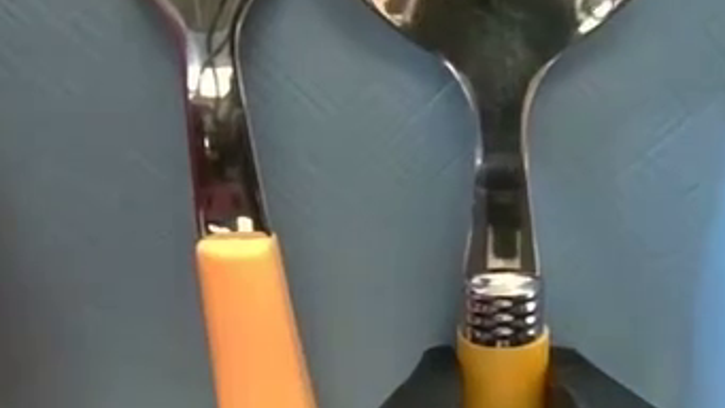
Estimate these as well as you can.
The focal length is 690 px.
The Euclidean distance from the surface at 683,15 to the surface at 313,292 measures 6.4 cm.
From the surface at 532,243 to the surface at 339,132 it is 3.0 cm.
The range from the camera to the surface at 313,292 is 10.6 cm.
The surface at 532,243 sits 9.2 cm from the camera.
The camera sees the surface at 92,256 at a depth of 10.7 cm.
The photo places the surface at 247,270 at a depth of 9.4 cm.
